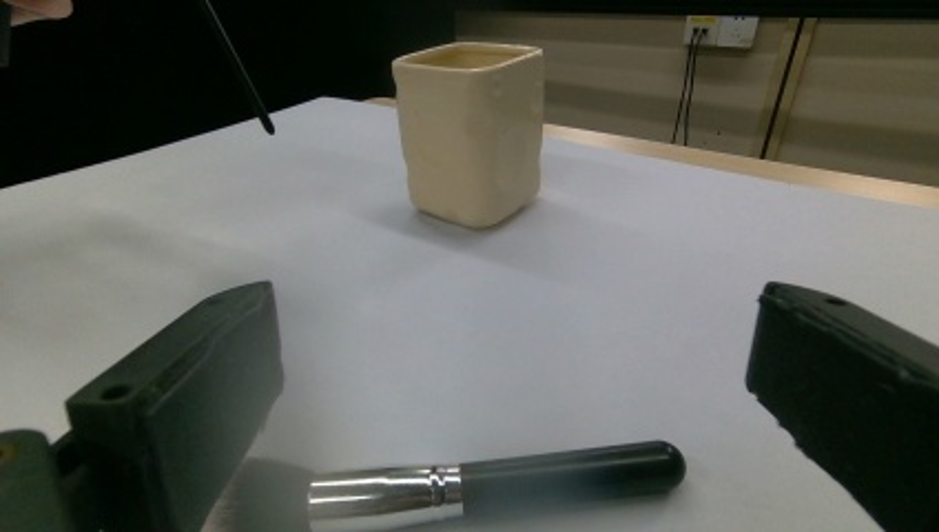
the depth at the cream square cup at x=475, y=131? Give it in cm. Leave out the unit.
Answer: 29.3
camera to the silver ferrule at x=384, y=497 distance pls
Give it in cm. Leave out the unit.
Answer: 16.1
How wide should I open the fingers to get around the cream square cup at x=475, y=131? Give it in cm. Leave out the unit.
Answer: 9.7
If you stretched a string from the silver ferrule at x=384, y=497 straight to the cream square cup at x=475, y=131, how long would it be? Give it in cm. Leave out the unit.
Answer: 20.9
